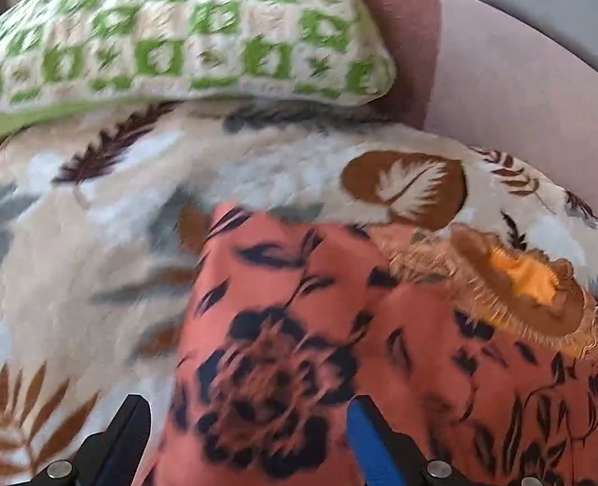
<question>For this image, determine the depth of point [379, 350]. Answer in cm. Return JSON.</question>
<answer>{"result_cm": 17}</answer>
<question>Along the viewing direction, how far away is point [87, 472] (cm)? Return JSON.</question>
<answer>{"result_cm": 6}</answer>
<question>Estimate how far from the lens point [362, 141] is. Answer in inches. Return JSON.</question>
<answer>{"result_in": 13}</answer>
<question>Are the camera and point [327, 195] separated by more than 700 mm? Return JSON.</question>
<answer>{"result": false}</answer>
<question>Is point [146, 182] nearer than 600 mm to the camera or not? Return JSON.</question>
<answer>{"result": true}</answer>
